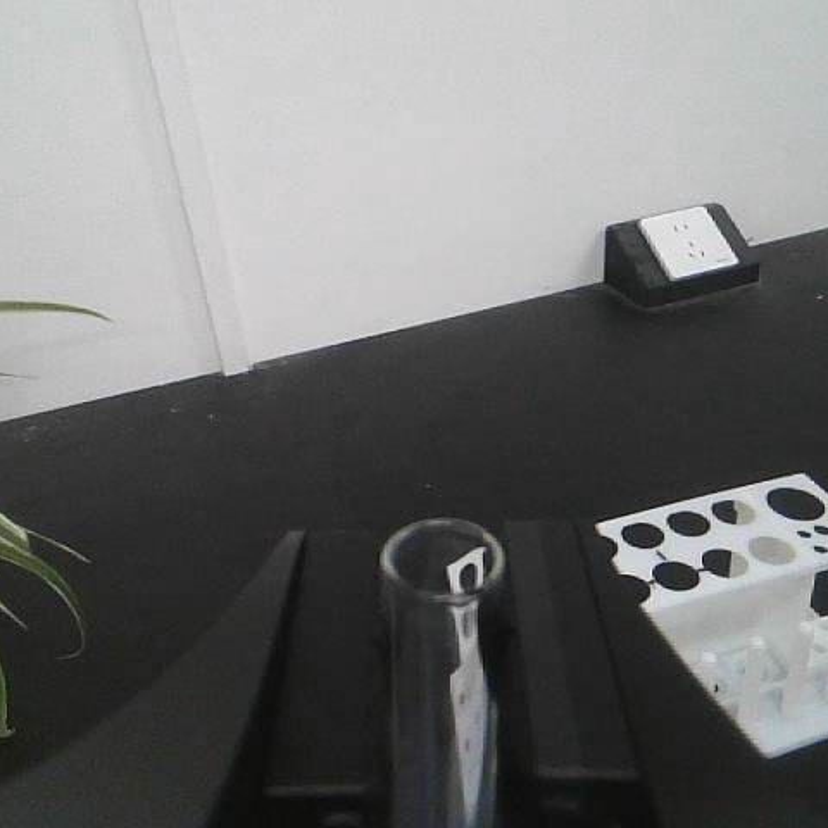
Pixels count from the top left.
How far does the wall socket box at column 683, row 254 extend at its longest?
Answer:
156 millimeters
